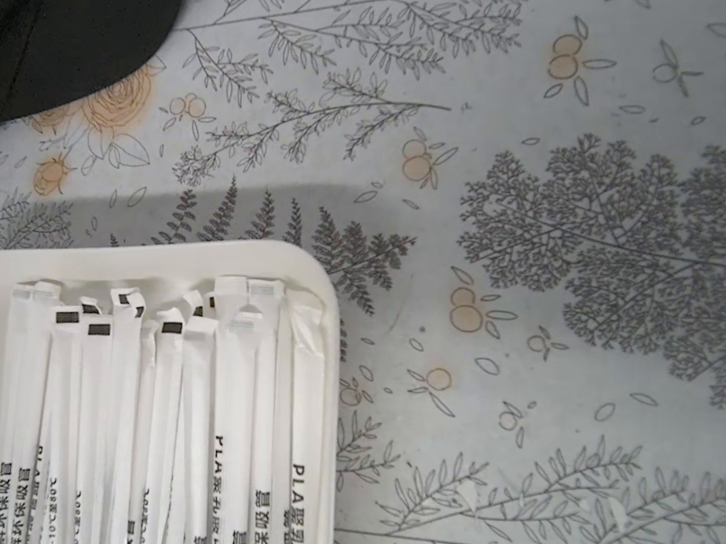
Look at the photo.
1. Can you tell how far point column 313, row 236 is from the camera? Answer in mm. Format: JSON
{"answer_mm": 233}
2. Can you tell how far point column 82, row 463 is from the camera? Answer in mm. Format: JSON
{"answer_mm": 211}
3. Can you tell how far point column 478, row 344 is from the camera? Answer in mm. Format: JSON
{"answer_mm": 221}
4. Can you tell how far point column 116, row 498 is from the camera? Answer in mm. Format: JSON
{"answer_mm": 211}
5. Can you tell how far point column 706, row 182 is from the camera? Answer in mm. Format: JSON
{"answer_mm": 225}
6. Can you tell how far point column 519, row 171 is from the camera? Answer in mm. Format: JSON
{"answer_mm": 230}
